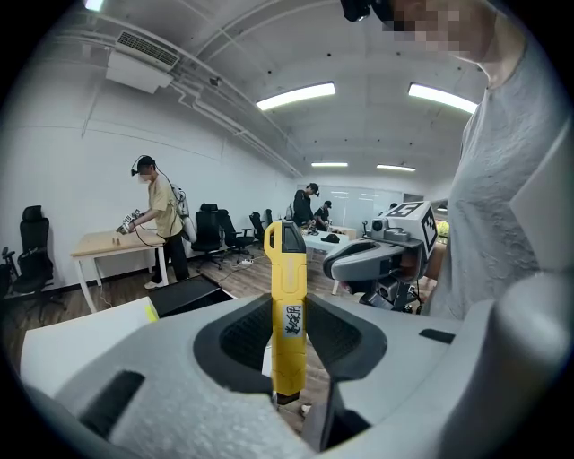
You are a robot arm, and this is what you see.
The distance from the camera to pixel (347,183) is 16 feet.
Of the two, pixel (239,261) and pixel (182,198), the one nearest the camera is pixel (182,198).
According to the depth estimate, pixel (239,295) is 5 feet from the camera.
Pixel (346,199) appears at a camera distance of 17 feet.
